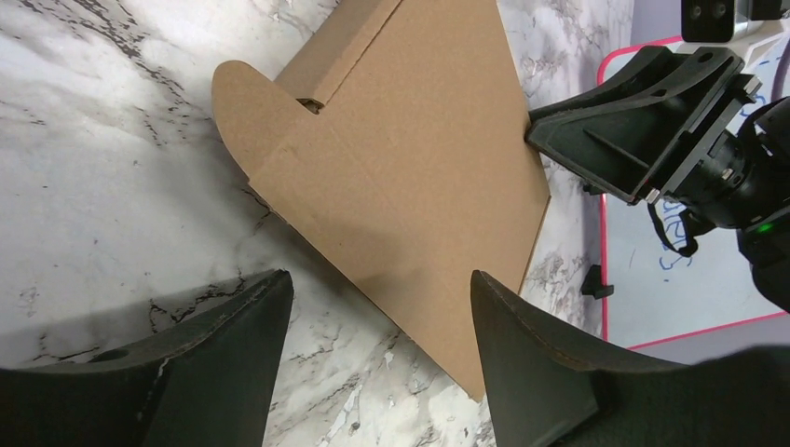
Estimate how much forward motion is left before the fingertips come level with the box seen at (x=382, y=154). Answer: Estimated 0.034 m.
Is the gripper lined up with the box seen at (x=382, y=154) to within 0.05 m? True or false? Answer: True.
